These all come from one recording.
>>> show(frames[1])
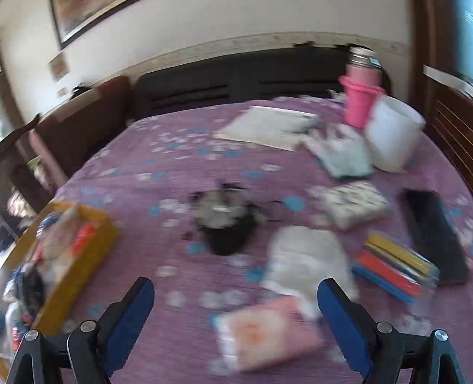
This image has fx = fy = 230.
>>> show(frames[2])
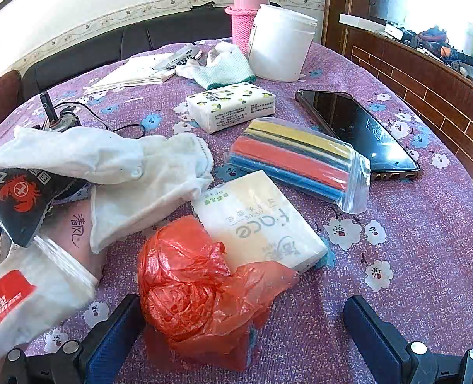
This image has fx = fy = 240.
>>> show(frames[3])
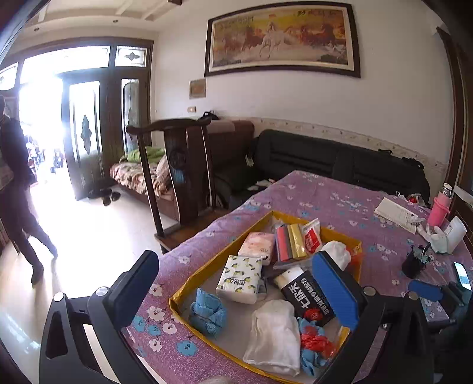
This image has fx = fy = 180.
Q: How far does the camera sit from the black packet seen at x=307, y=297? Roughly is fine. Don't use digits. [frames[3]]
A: twenty-one centimetres
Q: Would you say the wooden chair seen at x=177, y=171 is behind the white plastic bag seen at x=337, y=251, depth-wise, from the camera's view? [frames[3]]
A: yes
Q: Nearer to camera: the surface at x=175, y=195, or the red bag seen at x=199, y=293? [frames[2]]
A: the red bag seen at x=199, y=293
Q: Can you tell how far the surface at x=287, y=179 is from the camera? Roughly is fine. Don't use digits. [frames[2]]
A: fifteen centimetres
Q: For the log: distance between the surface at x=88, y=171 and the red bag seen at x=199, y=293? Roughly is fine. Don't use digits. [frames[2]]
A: nine centimetres
